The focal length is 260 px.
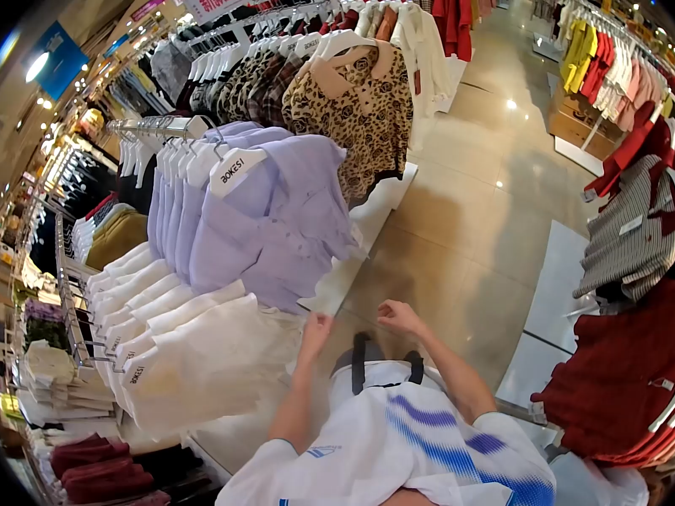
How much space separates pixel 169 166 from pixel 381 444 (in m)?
0.622

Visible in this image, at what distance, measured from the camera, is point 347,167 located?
0.832m

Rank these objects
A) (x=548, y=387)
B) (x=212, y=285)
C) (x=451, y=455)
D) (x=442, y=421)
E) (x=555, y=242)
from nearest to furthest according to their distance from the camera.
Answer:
1. (x=451, y=455)
2. (x=442, y=421)
3. (x=212, y=285)
4. (x=548, y=387)
5. (x=555, y=242)

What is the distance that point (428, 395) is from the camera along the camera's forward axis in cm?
38.2

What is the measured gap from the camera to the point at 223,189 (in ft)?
1.326

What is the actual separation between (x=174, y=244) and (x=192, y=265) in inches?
3.02

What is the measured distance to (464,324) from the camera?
1.348 metres

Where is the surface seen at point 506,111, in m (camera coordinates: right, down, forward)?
(1.790, -1.545, 2.047)

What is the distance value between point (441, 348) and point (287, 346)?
18.93 inches

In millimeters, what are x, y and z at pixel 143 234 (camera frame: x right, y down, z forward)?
(-553, -54, 584)

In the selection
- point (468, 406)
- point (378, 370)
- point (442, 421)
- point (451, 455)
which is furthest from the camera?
point (378, 370)

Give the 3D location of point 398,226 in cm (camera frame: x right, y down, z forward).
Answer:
(40.6, -17.5, 169.2)

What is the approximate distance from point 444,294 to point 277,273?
44.77 inches

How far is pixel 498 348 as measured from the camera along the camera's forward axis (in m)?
1.238

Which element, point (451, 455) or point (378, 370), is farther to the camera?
point (378, 370)

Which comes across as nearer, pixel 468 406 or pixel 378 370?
pixel 468 406

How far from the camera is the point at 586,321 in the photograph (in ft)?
1.983

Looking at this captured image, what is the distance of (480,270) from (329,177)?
1301 millimetres

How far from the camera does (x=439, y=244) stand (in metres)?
1.606

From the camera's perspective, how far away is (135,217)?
1.924 feet

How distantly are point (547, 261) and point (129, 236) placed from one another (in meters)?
2.167

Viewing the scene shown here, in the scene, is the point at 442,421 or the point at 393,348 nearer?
the point at 442,421

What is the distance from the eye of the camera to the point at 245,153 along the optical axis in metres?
0.403
